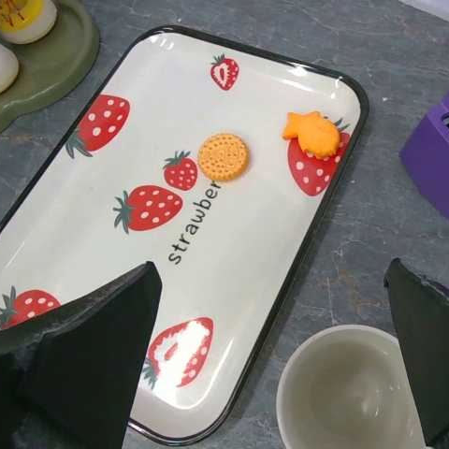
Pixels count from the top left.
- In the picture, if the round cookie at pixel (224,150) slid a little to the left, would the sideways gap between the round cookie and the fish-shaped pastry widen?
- yes
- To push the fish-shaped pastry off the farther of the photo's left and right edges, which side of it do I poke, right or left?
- right
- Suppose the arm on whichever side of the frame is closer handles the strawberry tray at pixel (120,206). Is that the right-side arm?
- no
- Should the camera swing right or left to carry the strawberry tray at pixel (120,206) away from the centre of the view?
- right
